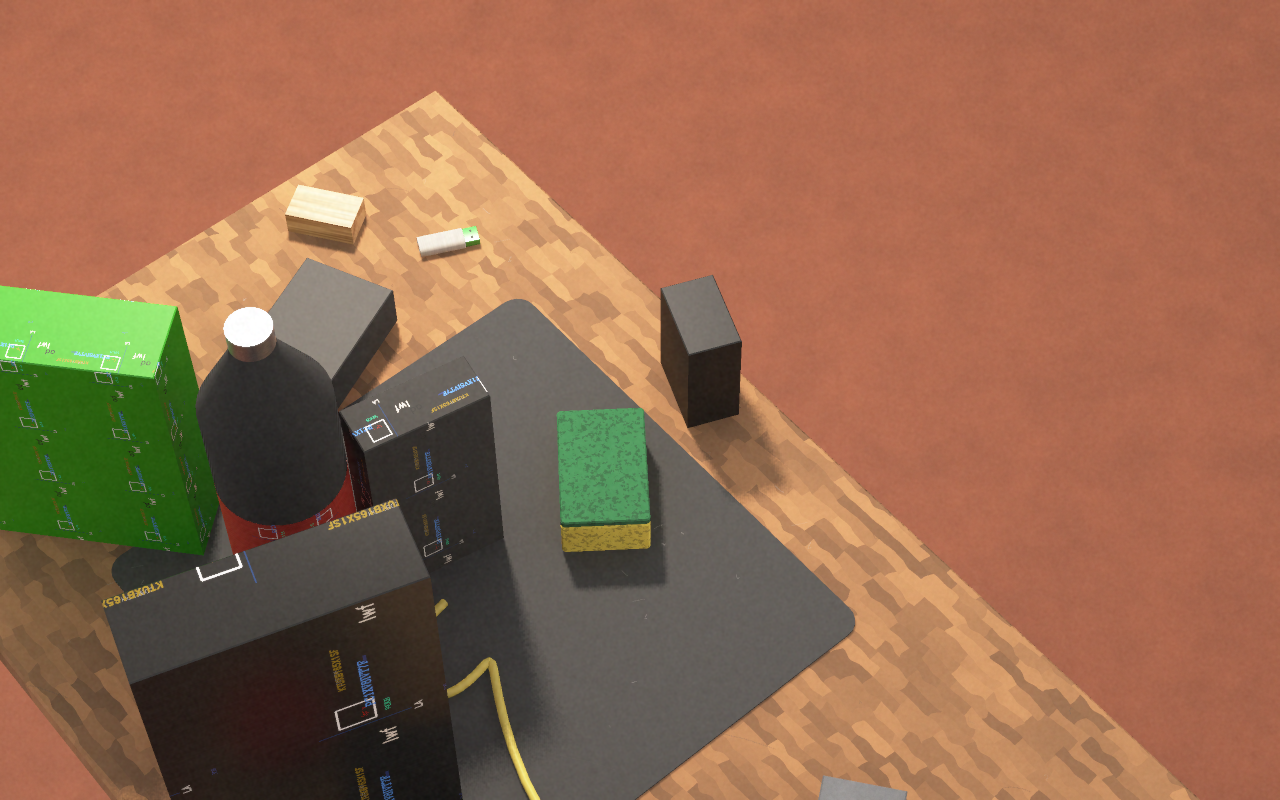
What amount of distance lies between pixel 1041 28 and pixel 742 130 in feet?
1.298

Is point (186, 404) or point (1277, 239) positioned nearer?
point (186, 404)

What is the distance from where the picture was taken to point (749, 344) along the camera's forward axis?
8.862 feet

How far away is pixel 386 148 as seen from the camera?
2.008m

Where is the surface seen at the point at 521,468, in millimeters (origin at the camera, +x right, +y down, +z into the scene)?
(-87, 50, 1825)

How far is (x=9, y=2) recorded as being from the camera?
300.9 centimetres

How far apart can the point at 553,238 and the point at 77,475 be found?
17.18 inches

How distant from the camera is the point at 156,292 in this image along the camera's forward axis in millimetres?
1924

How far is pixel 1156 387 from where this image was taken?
2664 millimetres

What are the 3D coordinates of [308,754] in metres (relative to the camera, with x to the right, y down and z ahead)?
(-0.204, 0.219, 1.531)

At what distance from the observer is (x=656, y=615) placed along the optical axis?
175.1 centimetres

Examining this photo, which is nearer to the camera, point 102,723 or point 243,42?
point 102,723

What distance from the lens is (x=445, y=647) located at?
1738 millimetres

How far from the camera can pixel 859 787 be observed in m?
1.613

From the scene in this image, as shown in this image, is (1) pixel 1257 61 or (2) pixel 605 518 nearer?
(2) pixel 605 518

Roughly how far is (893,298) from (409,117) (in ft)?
2.813

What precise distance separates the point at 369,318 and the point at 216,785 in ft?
1.496

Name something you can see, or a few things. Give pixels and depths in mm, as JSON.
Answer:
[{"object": "sponge", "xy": [603, 480], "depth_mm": 1770}, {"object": "box", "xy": [430, 460], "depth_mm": 1666}]
